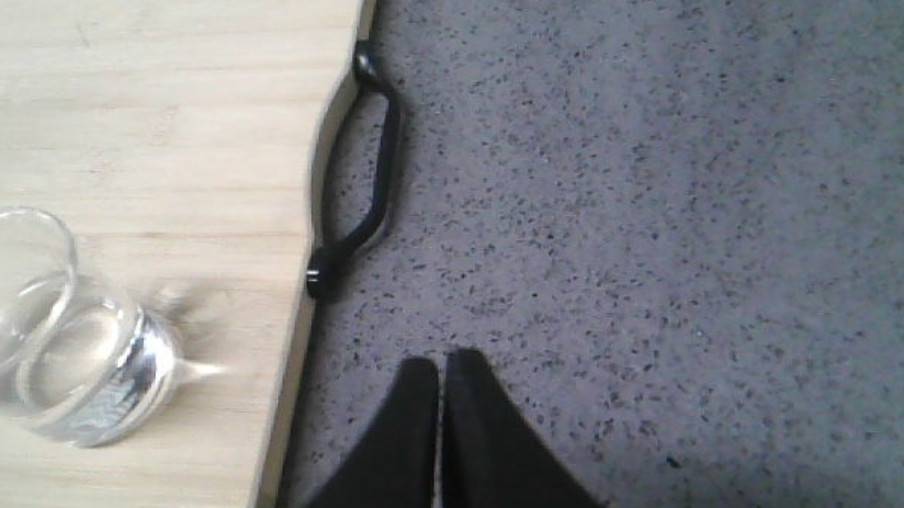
measured fingertip distance to the black strap handle near (327, 260)	14.0 centimetres.
